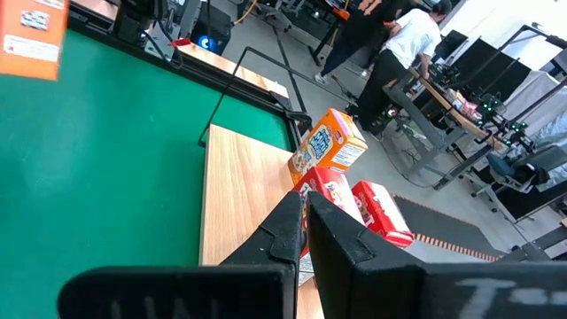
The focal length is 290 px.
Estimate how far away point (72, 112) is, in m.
0.379
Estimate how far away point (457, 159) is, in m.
3.649
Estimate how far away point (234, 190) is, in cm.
38.0
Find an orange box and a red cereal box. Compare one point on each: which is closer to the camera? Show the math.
Orange box: at (333, 145), depth ~ 39.8 cm
Red cereal box: at (323, 181), depth ~ 27.5 cm
Comparison: 27.5 < 39.8
Answer: red cereal box
